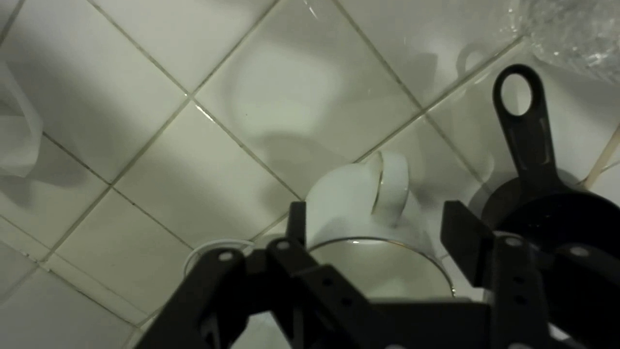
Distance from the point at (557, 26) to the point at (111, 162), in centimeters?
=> 31.4
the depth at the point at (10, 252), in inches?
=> 13.5
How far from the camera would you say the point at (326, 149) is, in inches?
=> 10.1
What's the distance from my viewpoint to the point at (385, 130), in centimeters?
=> 24.5
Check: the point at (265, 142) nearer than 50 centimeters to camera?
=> yes
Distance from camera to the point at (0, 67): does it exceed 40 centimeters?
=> no
